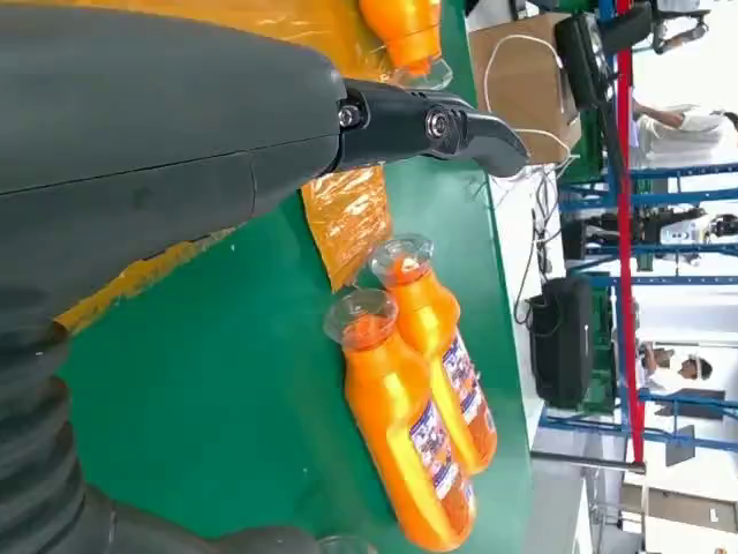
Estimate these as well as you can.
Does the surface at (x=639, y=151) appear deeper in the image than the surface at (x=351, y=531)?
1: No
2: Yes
2

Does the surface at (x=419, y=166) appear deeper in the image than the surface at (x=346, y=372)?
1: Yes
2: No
1

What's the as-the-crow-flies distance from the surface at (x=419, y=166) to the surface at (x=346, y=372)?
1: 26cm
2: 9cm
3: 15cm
1

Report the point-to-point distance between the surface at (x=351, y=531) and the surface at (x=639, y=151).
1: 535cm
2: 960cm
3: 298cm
3

